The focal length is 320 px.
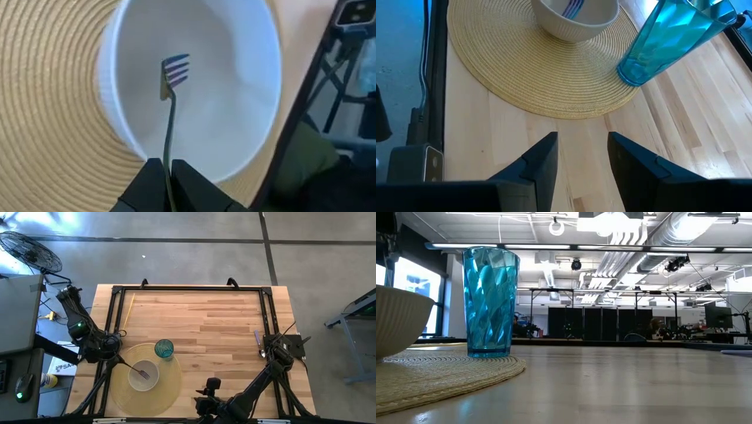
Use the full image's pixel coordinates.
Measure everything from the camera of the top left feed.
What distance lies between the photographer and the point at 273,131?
1.279 feet

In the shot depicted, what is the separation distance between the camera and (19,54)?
0.667ft

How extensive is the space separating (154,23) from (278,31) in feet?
0.609

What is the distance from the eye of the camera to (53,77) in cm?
21.9

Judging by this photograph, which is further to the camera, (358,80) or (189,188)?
(358,80)

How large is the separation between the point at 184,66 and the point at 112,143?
94mm

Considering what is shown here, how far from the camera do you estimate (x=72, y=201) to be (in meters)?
0.232

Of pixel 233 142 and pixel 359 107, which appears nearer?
pixel 233 142

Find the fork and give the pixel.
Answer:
(171, 94)

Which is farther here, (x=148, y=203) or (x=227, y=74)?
(x=227, y=74)

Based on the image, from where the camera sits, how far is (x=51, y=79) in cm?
21.9

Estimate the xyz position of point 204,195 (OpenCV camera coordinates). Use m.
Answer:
(0.004, 0.022, 0.078)

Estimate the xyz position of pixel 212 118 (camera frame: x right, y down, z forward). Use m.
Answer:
(0.020, 0.011, 0.278)

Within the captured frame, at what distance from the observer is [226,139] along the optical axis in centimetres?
26.2

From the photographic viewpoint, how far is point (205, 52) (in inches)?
11.21

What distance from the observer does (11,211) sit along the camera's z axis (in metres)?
0.203

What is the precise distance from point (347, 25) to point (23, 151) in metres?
0.411

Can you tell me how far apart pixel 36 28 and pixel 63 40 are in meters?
0.020
